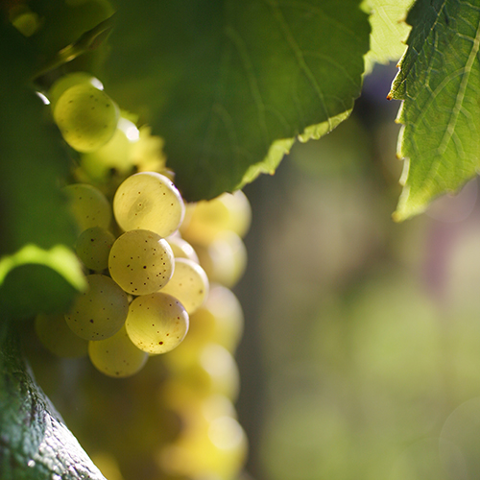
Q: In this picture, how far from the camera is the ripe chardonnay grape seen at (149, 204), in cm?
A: 13.0 cm, roughly.
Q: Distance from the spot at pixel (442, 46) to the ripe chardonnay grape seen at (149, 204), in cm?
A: My estimate is 6.5 cm.
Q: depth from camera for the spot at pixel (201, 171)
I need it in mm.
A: Estimated at 123 mm.
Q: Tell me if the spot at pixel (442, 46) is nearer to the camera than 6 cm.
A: No
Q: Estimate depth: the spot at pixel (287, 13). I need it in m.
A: Roughly 0.120 m.
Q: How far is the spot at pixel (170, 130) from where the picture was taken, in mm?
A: Roughly 121 mm.
